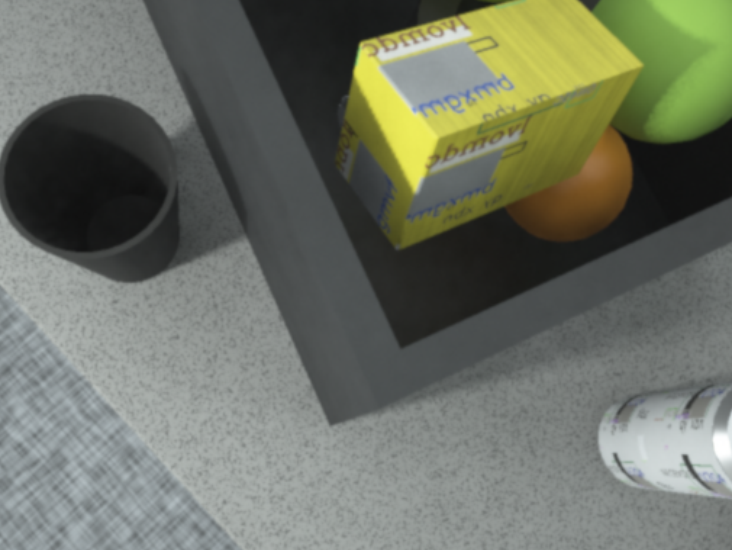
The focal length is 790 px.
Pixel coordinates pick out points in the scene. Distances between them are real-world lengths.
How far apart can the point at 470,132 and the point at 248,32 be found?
3.14 inches

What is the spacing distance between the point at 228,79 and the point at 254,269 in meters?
0.217

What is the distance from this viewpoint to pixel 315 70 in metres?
0.491

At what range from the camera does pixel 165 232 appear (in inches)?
15.06

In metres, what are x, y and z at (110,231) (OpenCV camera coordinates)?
(-0.147, -0.025, 0.455)

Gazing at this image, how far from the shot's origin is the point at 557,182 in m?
0.325

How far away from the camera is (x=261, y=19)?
495 mm

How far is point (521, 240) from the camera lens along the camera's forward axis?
1.585 feet

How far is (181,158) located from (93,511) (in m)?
0.970

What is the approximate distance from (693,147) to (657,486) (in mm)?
189

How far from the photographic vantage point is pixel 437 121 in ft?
0.808

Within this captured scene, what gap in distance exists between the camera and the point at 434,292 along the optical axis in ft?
1.542

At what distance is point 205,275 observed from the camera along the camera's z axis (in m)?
0.460

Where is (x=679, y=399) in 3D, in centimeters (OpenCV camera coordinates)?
(15.3, 6.1, 38.5)

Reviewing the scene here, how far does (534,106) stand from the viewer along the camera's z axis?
0.260 m

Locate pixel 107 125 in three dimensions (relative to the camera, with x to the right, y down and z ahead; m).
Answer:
(-0.125, -0.073, 0.383)

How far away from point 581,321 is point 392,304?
11.8 cm
